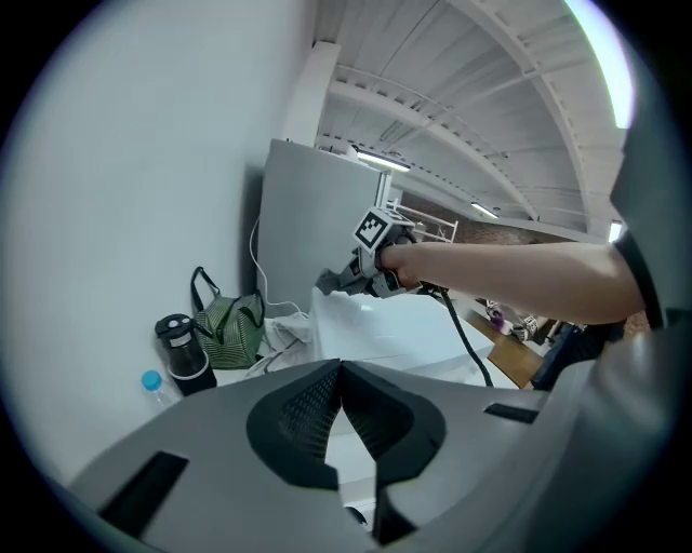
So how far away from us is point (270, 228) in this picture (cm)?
62 cm.
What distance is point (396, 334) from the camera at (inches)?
12 in.
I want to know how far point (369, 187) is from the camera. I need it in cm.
73 cm.
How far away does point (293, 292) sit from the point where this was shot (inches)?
28 in.
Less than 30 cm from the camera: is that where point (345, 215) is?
No.
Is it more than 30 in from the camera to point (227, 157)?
No.
